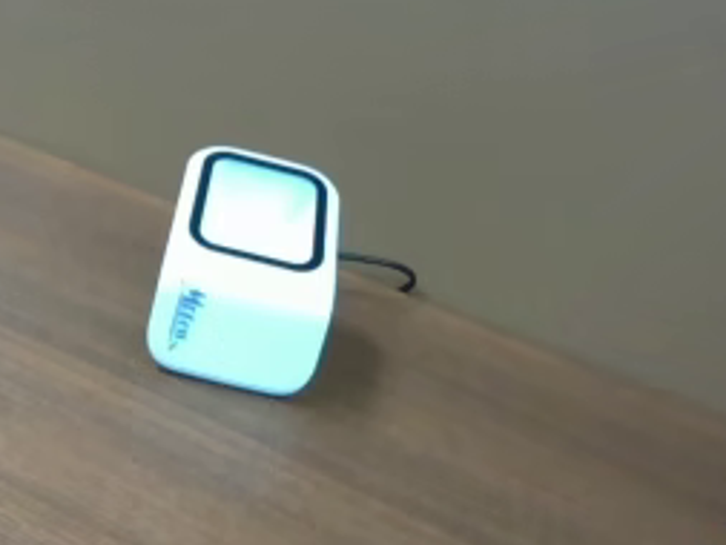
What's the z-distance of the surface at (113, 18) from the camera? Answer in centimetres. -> Approx. 64.1 cm
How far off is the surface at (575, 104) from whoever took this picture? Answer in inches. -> Approx. 23.1 in
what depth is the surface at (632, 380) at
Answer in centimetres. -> Approx. 63.8 cm
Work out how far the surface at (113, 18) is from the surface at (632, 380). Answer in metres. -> Approx. 0.429 m
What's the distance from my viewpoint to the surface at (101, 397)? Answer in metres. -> Approx. 0.435 m
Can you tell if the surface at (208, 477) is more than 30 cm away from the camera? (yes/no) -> Yes
